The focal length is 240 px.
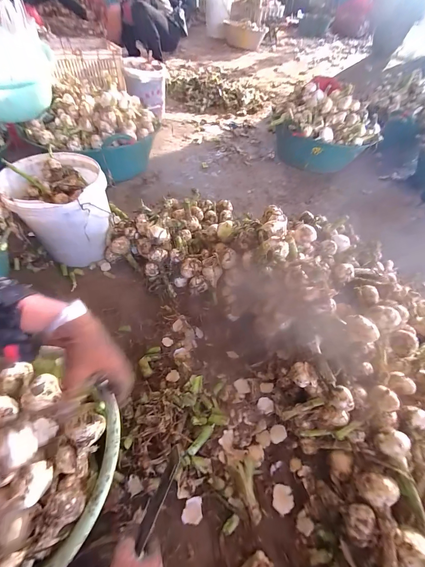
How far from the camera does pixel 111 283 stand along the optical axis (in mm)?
735

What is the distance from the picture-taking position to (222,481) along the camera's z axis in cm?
43.1

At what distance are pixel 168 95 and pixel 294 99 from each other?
922 mm

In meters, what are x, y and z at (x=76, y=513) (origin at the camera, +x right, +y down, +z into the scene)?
(-0.184, 0.314, 0.317)

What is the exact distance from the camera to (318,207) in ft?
3.531

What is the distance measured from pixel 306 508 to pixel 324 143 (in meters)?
1.302

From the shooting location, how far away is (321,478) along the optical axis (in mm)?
435

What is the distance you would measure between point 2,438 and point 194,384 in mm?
313

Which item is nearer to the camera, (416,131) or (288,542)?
(288,542)

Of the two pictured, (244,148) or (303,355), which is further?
(244,148)

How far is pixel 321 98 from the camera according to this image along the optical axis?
3.740 feet

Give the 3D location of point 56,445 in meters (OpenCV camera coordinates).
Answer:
(-0.254, 0.265, 0.383)

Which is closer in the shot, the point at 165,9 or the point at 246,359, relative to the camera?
the point at 246,359

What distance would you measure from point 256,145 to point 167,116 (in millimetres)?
604

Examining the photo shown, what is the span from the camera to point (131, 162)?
3.343ft

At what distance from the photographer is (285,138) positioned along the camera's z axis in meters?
1.396

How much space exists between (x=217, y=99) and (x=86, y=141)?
118.9cm

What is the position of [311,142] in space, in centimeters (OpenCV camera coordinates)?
(46.6, -65.8, 114.3)

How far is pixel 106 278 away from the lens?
2.438 feet

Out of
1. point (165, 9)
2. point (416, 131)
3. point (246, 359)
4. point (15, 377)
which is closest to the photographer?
point (15, 377)

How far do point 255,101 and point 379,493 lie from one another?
2.181 m

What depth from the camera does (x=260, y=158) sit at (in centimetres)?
129.0

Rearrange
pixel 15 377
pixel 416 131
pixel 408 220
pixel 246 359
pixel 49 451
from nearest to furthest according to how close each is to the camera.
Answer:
pixel 49 451 < pixel 15 377 < pixel 246 359 < pixel 408 220 < pixel 416 131
